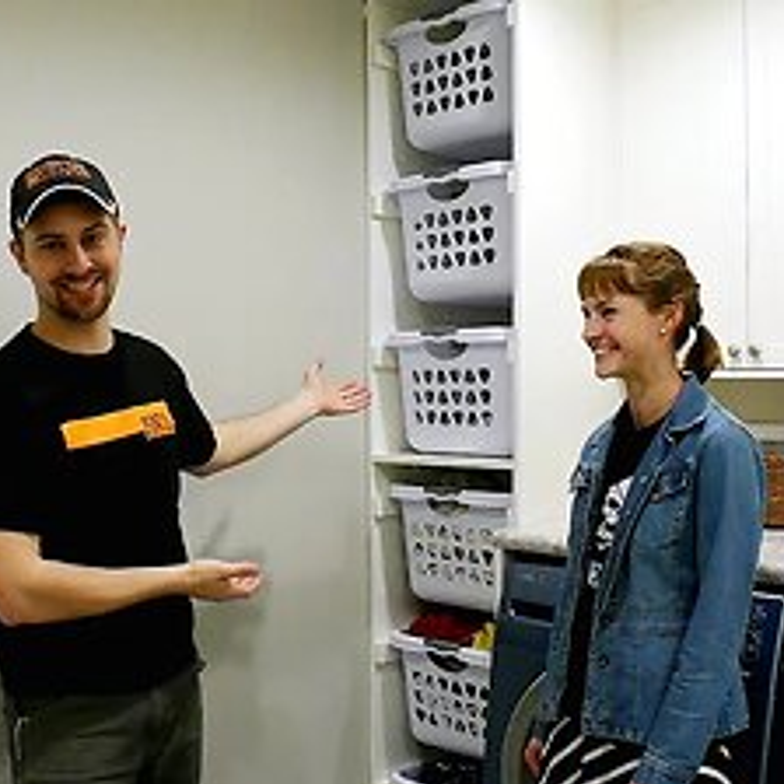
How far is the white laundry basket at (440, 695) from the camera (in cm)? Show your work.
Edges: (393, 635), (481, 758)
Real span ≈ 36.2 cm
Span in the image = √((481 − 393)² + (758 − 635)²) = 151 px
Focal length ≈ 1110 px
Depth = focal length × real span ÷ span in the image = 1110 × 36.2 ÷ 151 = 266.1 cm
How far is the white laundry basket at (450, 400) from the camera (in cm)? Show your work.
Edges: (453, 329), (453, 455)
Real span ≈ 29.0 cm
Span in the image = 455 − 329 = 126 px
Depth = focal length × real span ÷ span in the image = 1110 × 29.0 ÷ 126 = 255.5 cm
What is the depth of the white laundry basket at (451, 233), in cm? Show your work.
Edges: (463, 167), (462, 305)
Real span ≈ 31.9 cm
Span in the image = √((463 − 462)² + (305 − 167)²) = 138 px
Depth = focal length × real span ÷ span in the image = 1110 × 31.9 ÷ 138 = 256.6 cm
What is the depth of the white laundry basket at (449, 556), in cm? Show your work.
Edges: (458, 490), (457, 608)
Real span ≈ 27.9 cm
Span in the image = √((458 − 457)² + (608 − 490)²) = 118 px
Depth = focal length × real span ÷ span in the image = 1110 × 27.9 ÷ 118 = 262.4 cm
